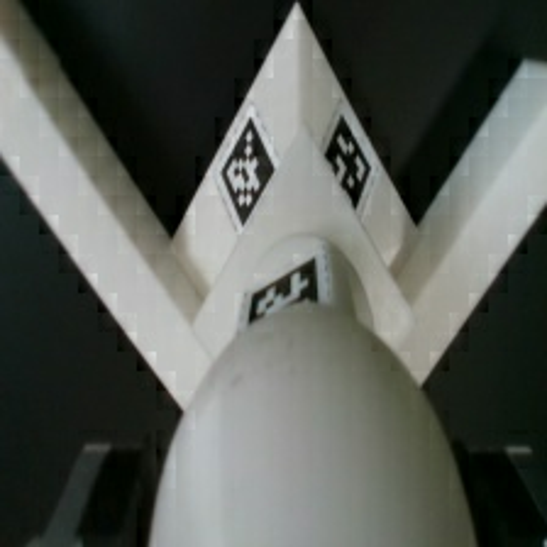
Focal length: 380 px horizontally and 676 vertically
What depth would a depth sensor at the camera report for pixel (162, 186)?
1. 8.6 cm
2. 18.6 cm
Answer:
2
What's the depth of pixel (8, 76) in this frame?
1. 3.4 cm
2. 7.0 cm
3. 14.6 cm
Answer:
3
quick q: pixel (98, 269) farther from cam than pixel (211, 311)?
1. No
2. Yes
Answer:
2
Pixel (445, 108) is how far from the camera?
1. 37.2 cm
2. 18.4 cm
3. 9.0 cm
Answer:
2
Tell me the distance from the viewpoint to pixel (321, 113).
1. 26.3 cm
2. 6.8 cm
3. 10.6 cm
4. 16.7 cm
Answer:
4
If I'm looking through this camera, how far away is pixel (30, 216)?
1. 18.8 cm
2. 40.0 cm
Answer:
1
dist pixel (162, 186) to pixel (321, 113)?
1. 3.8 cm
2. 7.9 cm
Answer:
2
